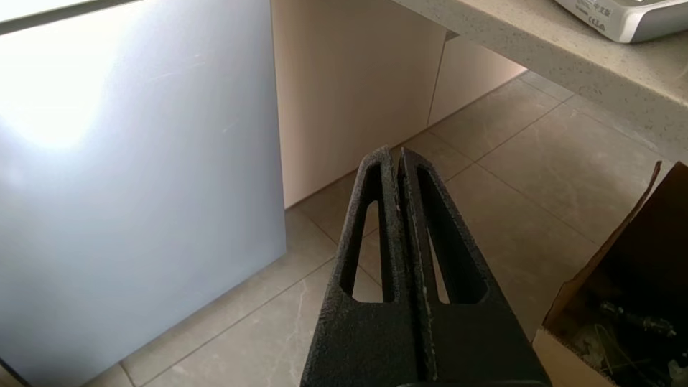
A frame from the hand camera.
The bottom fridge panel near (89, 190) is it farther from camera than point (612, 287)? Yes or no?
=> no
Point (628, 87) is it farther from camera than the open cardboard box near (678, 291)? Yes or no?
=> no
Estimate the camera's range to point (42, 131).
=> around 66.2 centimetres
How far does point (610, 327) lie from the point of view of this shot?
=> around 117.4 centimetres
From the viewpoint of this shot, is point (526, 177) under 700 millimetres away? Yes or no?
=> no
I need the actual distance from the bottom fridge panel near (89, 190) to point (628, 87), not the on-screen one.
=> around 77.1 centimetres
